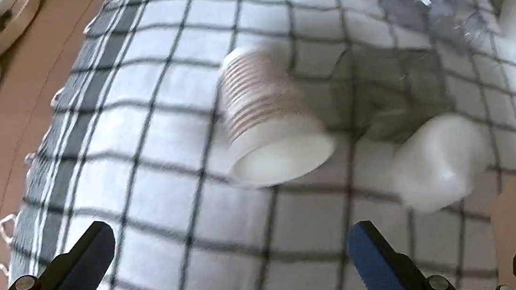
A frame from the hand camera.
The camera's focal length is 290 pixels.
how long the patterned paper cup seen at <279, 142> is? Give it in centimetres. 10.2
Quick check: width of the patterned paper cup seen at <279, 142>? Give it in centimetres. 5.7
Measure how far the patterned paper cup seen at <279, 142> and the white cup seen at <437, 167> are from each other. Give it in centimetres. 11.0
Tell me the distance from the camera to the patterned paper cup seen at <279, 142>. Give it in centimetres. 17.3
